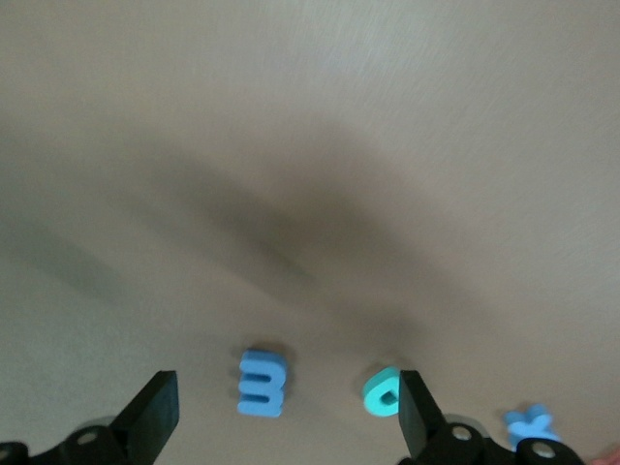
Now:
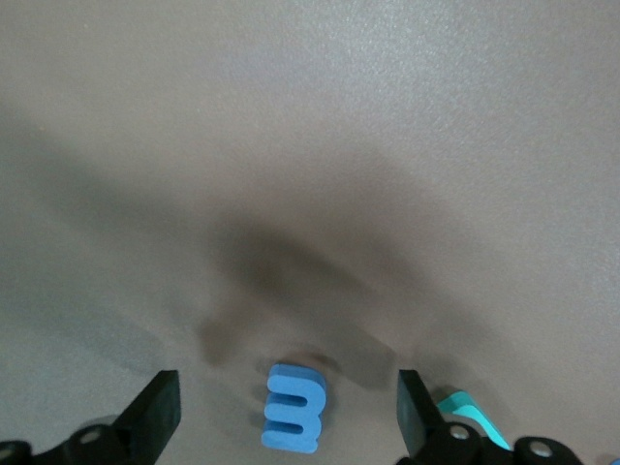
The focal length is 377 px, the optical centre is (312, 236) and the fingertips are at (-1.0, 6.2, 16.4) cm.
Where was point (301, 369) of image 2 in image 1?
[267, 354]
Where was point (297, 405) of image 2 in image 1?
[264, 381]
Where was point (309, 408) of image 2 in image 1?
[273, 383]
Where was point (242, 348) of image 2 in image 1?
[219, 339]
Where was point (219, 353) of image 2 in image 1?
[200, 343]
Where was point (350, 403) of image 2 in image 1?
[305, 378]
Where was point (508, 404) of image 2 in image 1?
[426, 375]
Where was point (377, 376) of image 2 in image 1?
[325, 357]
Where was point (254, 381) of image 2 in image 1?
[230, 364]
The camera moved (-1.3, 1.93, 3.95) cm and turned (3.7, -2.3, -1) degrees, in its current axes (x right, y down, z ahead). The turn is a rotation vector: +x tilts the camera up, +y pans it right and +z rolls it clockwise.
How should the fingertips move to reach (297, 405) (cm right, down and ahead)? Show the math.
In image 1: (264, 381)
Lens distortion: small
Without the rotation = (264, 381) rotated by (-3.7, 2.3, 1) degrees = (275, 408)
Shift in x = 275 − 297 = -22 px
Pixels from centre = 275 − 312 = -37 px
Depth = (focal length × move right − pixels from centre × move ahead) / shift = (377 × (-1.3) − (-37) × 3.95) / (-22) = (-490.1 − (-146.15)) / (-22) = -343.95 / (-22) = 15.6 cm
Right of the camera = (x − centre x) × depth / focal length = (297 − 312) × 15.6 / 377 = -0.6 cm
Down from the camera = (y − centre y) × depth / focal length = (405 − 236) × 15.6 / 377 = 7.0 cm
From the fingertips = (right, down, depth) − fingertips = (-0.6, 7.0, 15.6) − (-1.0, 6.2, 16.4) = (0.4, 0.8, -0.8) cm
Is that point where the fingertips would close? yes
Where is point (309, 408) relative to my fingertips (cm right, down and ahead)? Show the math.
In image 1: (273, 383)
Lens distortion: small
Without the rotation = (273, 383) rotated by (-3.7, 2.3, 1) degrees = (285, 411)
Shift in x = 285 − 309 = -24 px
Pixels from centre = 285 − 312 = -27 px
Depth = (focal length × move right − pixels from centre × move ahead) / shift = (377 × (-1.3) − (-27) × 3.95) / (-24) = (-490.1 − (-106.65)) / (-24) = -383.45 / (-24) = 16.0 cm
Right of the camera = (x − centre x) × depth / focal length = (309 − 312) × 16.0 / 377 = -0.1 cm
Down from the camera = (y − centre y) × depth / focal length = (408 − 236) × 16.0 / 377 = 7.3 cm
From the fingertips = (right, down, depth) − fingertips = (-0.1, 7.3, 16.0) − (-1.0, 6.2, 16.4) = (0.9, 1.1, -0.4) cm
Is that point where the fingertips would close? maybe
